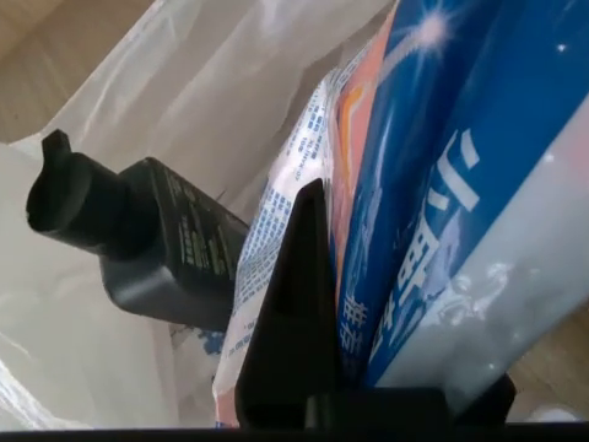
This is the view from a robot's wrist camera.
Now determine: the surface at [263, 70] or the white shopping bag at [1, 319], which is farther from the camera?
I think the surface at [263, 70].

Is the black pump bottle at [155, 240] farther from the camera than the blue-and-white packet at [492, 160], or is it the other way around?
That would be the black pump bottle.

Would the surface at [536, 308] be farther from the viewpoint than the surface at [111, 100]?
nope

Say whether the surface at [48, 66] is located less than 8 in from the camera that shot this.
nope

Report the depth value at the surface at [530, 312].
Estimated at 2.4 in.

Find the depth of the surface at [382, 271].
Approximately 2.9 in.

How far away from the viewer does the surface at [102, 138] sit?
The depth is 9.9 in.

